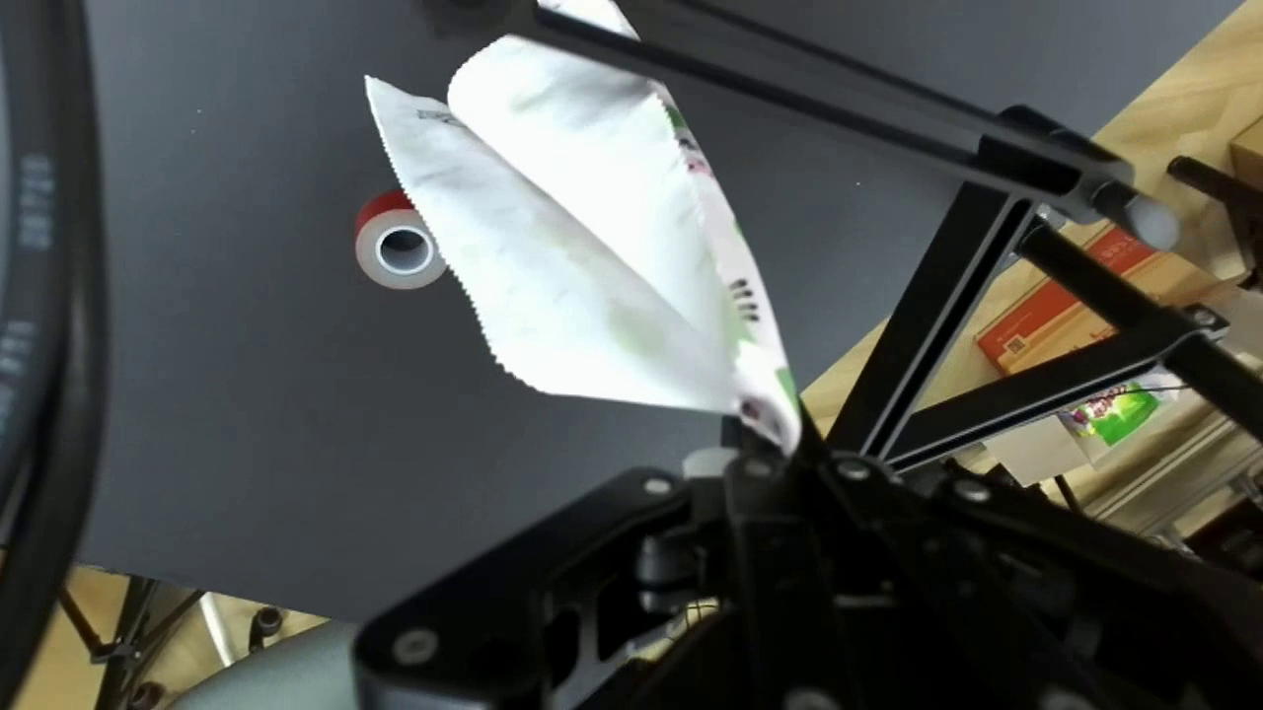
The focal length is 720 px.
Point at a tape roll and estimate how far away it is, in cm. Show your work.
Location: (397, 249)
Edge pixels: (369, 203), (417, 287)
Apparent size = √((417 − 369)² + (287 − 203)²) = 97 px
Actual size ≈ 5.4 cm
Distance = focal length × actual size / apparent size = 720 × 5.4 / 97 = 40.1 cm
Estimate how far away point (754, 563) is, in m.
0.094
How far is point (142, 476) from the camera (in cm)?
49.0
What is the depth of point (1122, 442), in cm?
171.8
